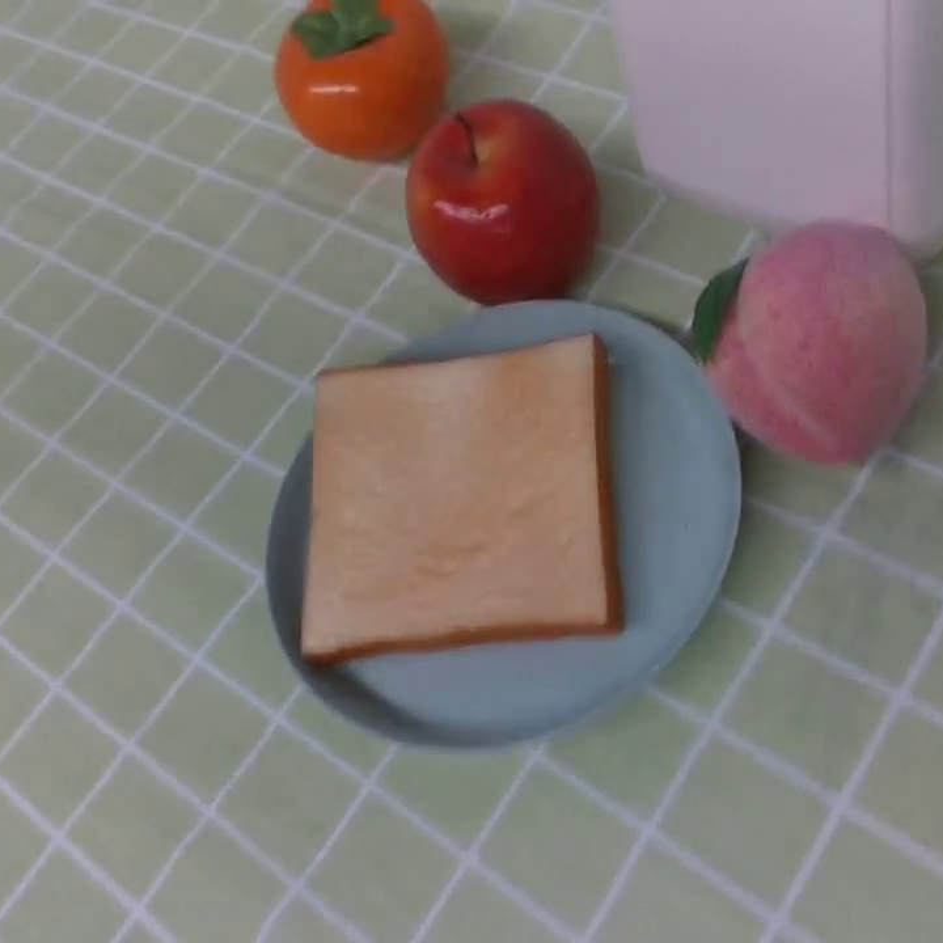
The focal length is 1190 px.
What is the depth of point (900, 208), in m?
0.408
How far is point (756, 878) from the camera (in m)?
0.372
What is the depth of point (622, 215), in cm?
53.0
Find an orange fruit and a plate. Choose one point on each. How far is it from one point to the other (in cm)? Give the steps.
Orange fruit: at (364, 47), depth: about 54.5 cm
Plate: at (486, 696), depth: about 42.3 cm
Offset in the image plane: about 28.4 cm
Depth offset = 54.5 - 42.3 = 12.2 cm
Distance = sqrt(offset in the image plane^2 + depth offset^2) = sqrt(28.4^2 + 12.2^2) = 30.9 cm
